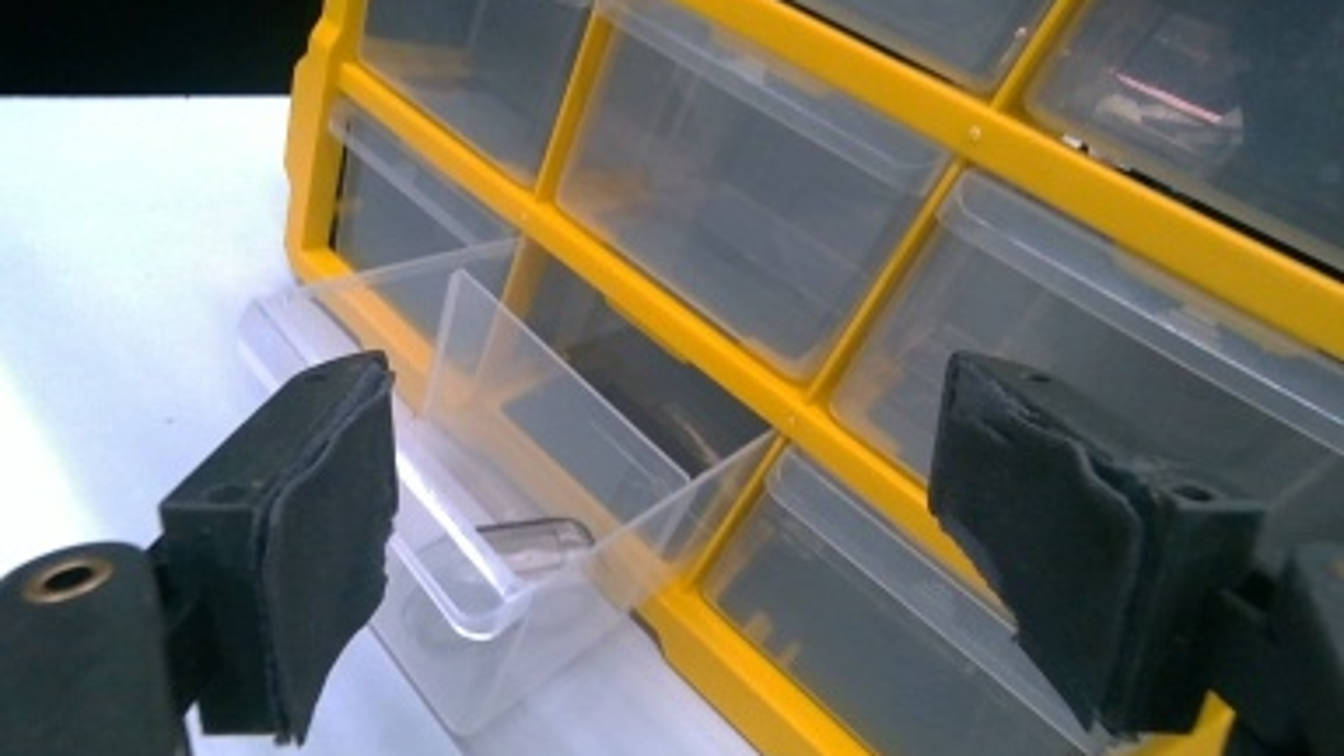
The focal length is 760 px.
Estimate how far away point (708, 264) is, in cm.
24.4
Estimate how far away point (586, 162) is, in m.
0.265
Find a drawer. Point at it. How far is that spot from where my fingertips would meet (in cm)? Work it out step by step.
Where the fingertips would meet: pixel (661, 390), depth: about 11.2 cm
Drawer: pixel (743, 180), depth: about 22.8 cm
Ahead = object depth - fingertip depth = 22.8 - 11.2 = 11.6 cm
Right of the fingertips: about 3.4 cm
Down from the fingertips: about -5.6 cm
Distance = sqrt(ahead^2 + right^2 + down^2) = sqrt(11.6^2 + 3.4^2 + (-5.6)^2) = 13.3 cm
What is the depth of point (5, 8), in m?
0.500
